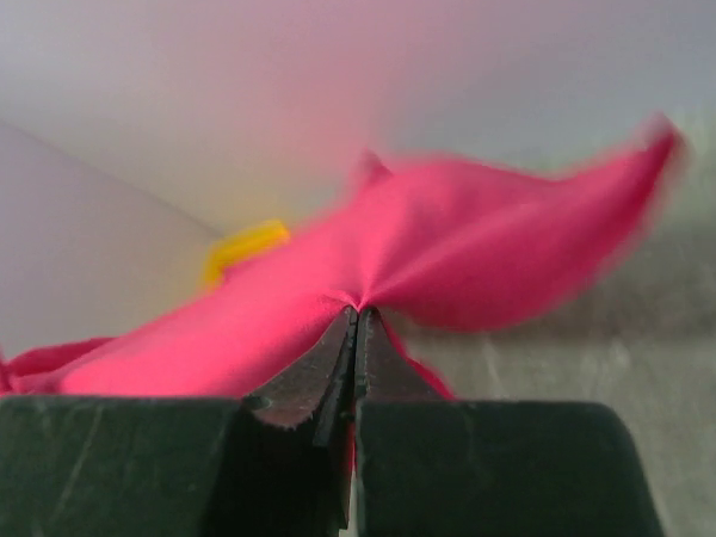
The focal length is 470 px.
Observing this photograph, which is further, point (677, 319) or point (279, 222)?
point (279, 222)

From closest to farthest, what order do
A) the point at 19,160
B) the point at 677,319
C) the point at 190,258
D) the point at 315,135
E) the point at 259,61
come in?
the point at 677,319
the point at 259,61
the point at 315,135
the point at 19,160
the point at 190,258

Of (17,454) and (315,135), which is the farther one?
(315,135)

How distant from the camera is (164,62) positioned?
0.595 m

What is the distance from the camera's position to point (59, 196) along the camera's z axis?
2.729 feet

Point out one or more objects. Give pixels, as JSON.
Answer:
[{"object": "pink cloth", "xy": [463, 250]}]

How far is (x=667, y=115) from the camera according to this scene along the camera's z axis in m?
0.514

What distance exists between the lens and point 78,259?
2.764 feet

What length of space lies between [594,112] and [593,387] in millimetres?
320

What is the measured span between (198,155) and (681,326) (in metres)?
0.714

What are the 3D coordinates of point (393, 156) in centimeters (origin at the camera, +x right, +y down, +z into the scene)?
(5.2, -16.5, 69.1)

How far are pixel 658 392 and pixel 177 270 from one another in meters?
0.858

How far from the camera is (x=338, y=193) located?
32.03 inches

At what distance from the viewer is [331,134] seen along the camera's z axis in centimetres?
66.8

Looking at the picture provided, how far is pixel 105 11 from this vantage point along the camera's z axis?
536mm

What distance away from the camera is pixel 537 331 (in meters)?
0.524

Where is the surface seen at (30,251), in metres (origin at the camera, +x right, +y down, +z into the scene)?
(-0.543, -0.029, 0.791)

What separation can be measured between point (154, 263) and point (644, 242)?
2.767 ft
